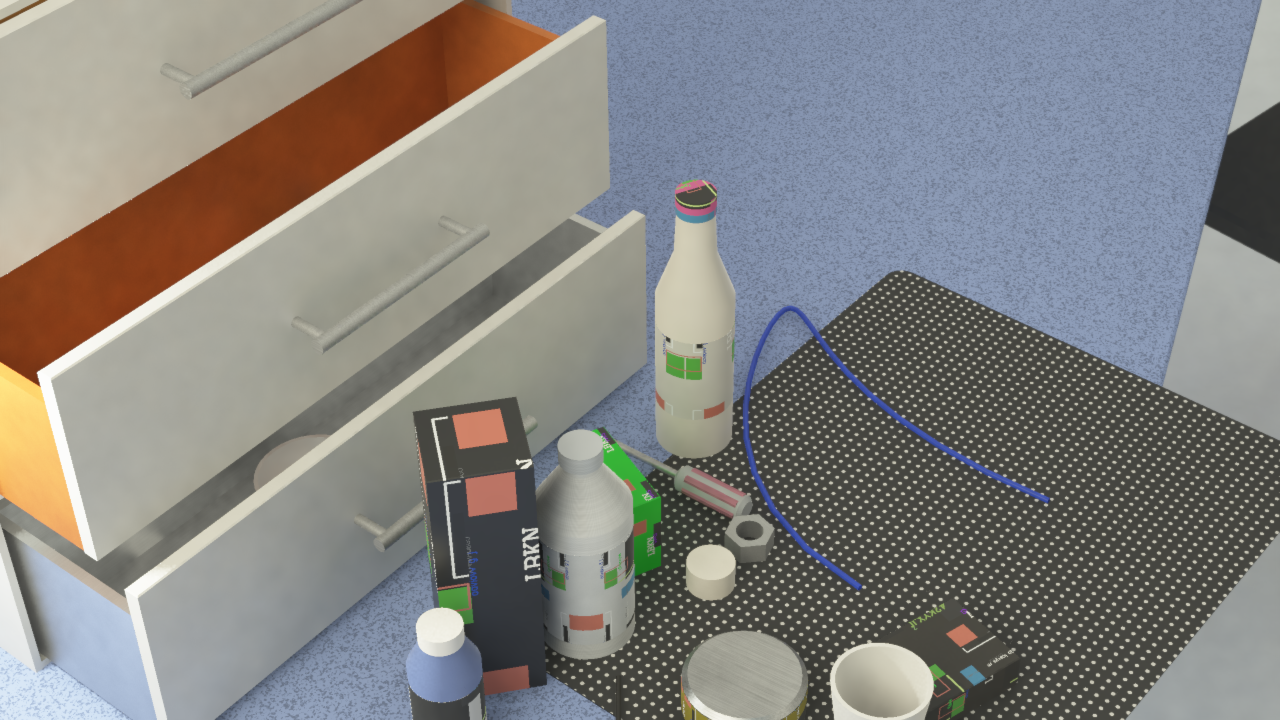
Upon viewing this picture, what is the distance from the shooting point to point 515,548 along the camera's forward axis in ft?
4.281

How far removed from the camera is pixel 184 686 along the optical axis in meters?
1.325

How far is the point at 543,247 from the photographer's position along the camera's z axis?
5.379 ft

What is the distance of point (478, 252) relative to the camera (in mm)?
1457

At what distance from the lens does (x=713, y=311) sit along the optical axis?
1.482 metres

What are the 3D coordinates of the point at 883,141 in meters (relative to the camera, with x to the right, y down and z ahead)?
(0.229, -0.206, 1.906)

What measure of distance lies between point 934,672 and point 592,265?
39.8cm

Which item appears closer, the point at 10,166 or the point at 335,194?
the point at 10,166

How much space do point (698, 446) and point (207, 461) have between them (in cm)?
41.3

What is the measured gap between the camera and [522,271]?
65.93 inches

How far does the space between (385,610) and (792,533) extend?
30.4cm

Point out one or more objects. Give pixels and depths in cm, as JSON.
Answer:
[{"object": "nut", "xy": [753, 530], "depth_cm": 149.9}]

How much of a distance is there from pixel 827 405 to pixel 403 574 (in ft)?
1.214

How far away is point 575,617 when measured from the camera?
1387 mm

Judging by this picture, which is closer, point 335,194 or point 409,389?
point 335,194

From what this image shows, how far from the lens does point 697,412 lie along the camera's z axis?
60.62 inches

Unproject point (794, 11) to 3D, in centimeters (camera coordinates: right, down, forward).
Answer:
(15.9, -36.0, 209.1)

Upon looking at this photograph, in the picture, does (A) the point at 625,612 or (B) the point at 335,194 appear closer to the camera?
(B) the point at 335,194
